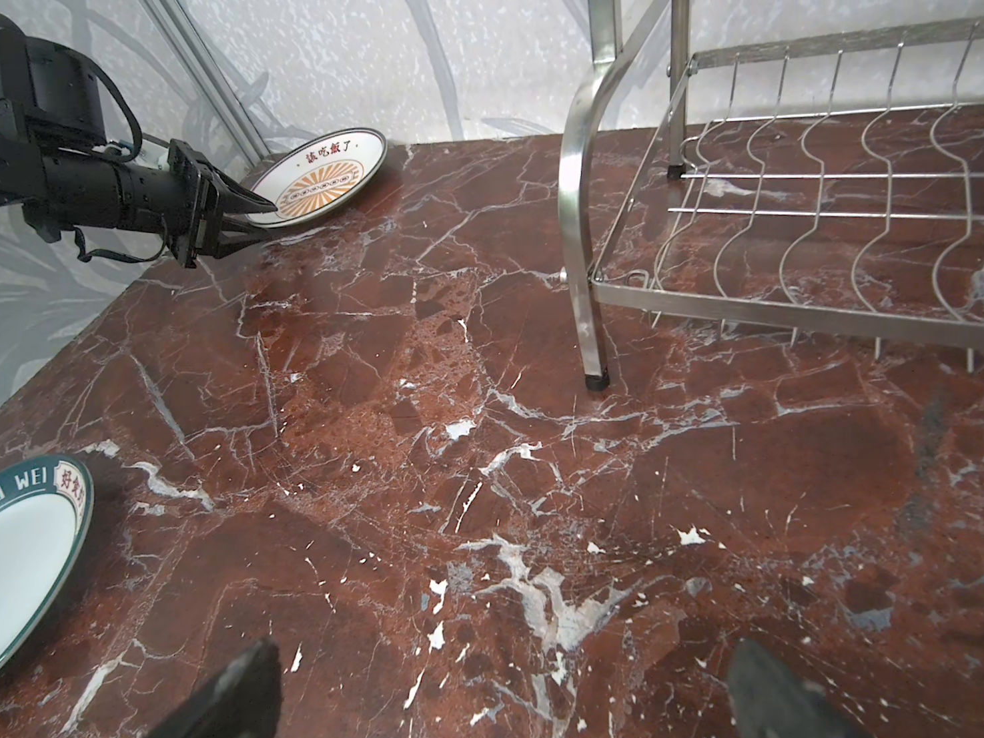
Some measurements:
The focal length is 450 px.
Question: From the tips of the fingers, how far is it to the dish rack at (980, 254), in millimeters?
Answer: 384

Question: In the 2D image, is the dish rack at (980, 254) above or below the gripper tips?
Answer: above

